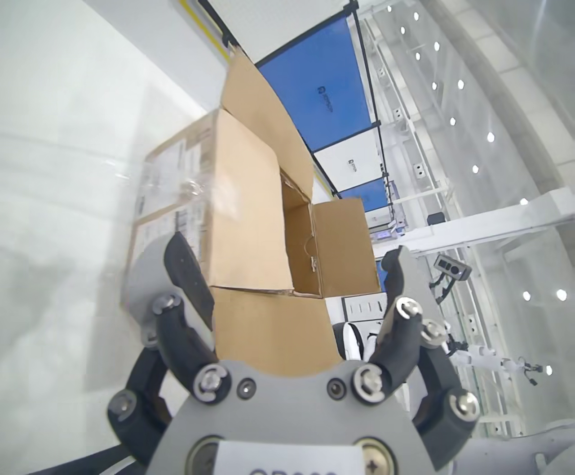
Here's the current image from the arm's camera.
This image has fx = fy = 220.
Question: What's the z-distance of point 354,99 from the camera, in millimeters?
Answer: Estimated at 2405 millimeters.

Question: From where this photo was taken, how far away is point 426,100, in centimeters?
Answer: That's 565.0 centimeters.

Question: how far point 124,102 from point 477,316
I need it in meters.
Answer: I'd say 7.178 meters.

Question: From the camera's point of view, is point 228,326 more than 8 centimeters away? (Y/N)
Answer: Y.

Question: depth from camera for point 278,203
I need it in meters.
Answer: Around 0.341 meters.

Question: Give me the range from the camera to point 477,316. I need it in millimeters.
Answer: Roughly 5115 millimeters.

